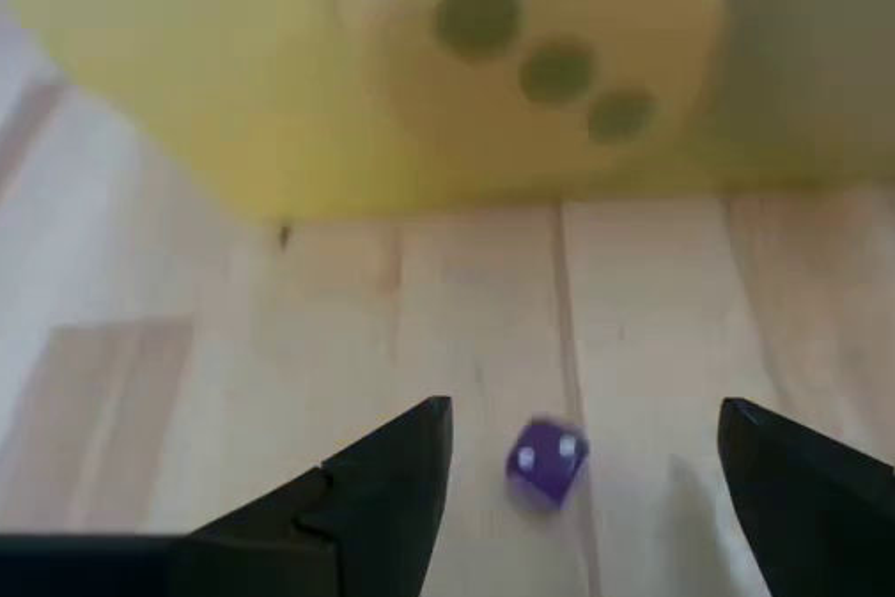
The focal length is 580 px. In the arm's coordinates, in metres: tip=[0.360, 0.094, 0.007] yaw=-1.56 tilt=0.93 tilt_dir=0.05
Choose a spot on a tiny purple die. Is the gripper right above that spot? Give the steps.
Tiny purple die: at (548, 465)
Spot straight below the gripper: (588, 434)
Error right in the picture ≈ -0.008 m
Error up in the picture ≈ -0.007 m
Picture right, in the arm's axes = (cos(yaw), sin(yaw)) = (cos(-1.56), sin(-1.56)) = (0.011, -1.000)
Picture up, in the arm's axes = (-sin(yaw), cos(yaw)) = (1.000, 0.011)
Move = error right × picture right + error up × picture up = -0.008 × (0.011, -1.000) + (-0.007) × (1.000, 0.011) = (-0.007, 0.008) m
Target = tip + move = (0.360, 0.094) + (-0.007, 0.008) = (0.353, 0.102) m
Length of the move = √((-0.007)² + 0.008²) = 0.011 m
Lined up (within 0.02 m)? 0.011 < 0.02, so yes
